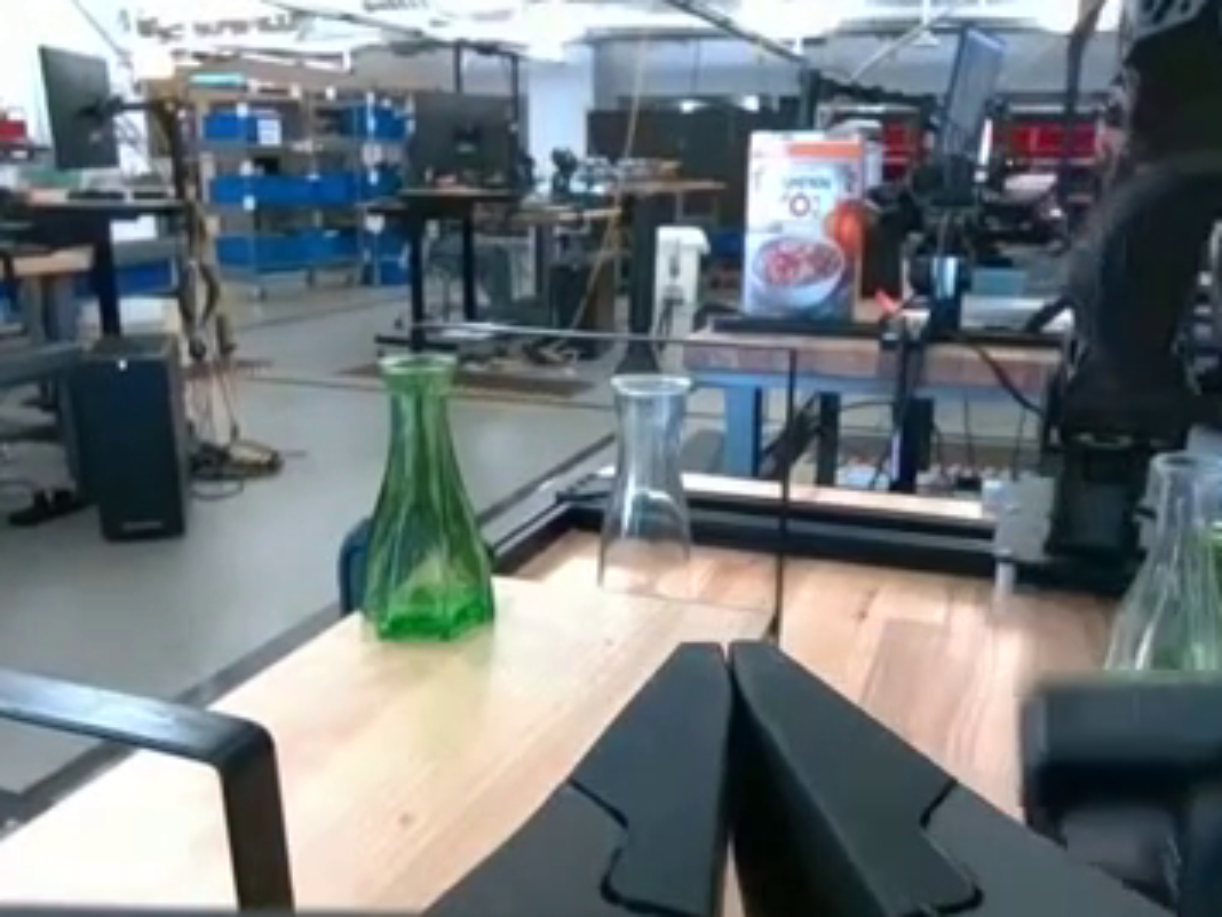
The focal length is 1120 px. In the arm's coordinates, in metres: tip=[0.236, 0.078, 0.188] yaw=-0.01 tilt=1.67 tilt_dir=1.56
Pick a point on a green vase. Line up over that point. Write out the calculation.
Green vase: at (427, 592)
Going straight down, the gripper lands: below the image
Gap right in the image ≈ -0.110 m
Gap up in the image ≈ 0.400 m
Image right, in the arm's axes = (cos(yaw), sin(yaw)) = (cos(-0.01), sin(-0.01)) = (1.000, -0.010)
Image up, in the arm's axes = (-sin(yaw), cos(yaw)) = (0.010, 1.000)
Move = gap right × image right + gap up × image up = -0.110 × (1.000, -0.010) + 0.400 × (0.010, 1.000) = (-0.106, 0.401) m
New position = tip + move = (0.236, 0.078) + (-0.106, 0.401) = (0.130, 0.479) m
Length of the move = √((-0.106)² + 0.401²) = 0.415 m
Already lined up (within 0.02 m)? 0.415 ≥ 0.02, so no
